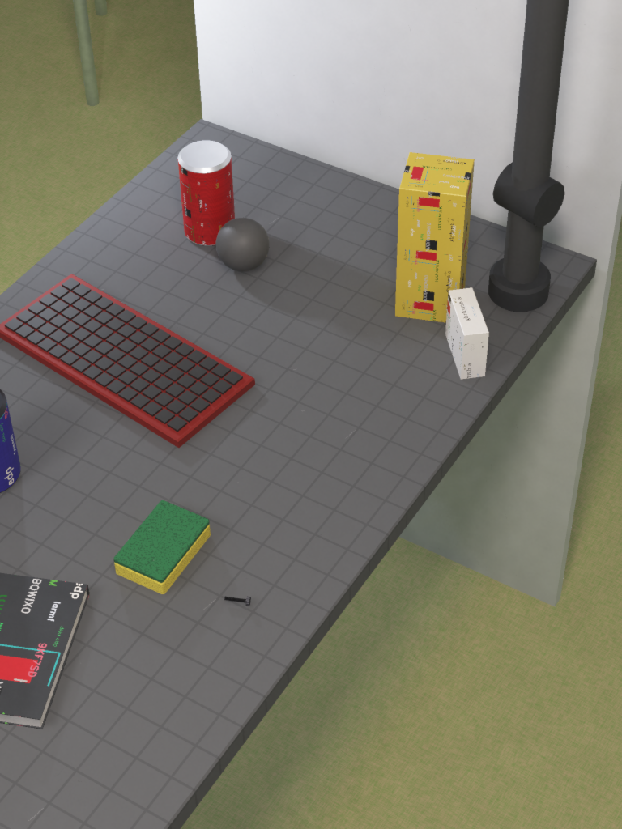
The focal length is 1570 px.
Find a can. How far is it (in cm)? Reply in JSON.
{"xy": [206, 190], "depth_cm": 193.9}
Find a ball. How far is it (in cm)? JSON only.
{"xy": [242, 244], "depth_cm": 192.2}
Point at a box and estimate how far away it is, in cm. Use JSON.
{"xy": [432, 234], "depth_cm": 180.6}
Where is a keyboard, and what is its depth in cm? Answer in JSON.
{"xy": [125, 359], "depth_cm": 183.4}
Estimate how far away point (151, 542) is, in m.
1.62
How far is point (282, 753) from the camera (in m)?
2.31
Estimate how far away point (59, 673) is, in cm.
154.0
